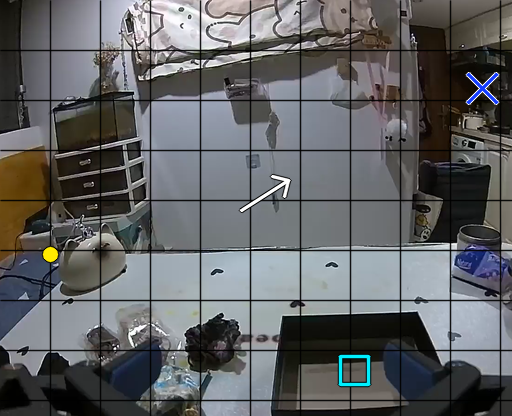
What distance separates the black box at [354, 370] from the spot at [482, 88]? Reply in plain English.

Between the black box at [354, 370] and the spot at [482, 88], the distance is 3.64 m.

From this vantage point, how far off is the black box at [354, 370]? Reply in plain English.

The scene depth at the black box at [354, 370] is 0.43 m.

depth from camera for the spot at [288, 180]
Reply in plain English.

The distance between the lens and the spot at [288, 180] is 1.42 m.

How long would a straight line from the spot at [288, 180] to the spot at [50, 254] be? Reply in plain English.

Going straight from the spot at [288, 180] to the spot at [50, 254] covers 0.98 m.

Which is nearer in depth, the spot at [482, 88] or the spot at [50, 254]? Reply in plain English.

Of the spot at [482, 88] and the spot at [50, 254], the camera is closer to the spot at [50, 254].

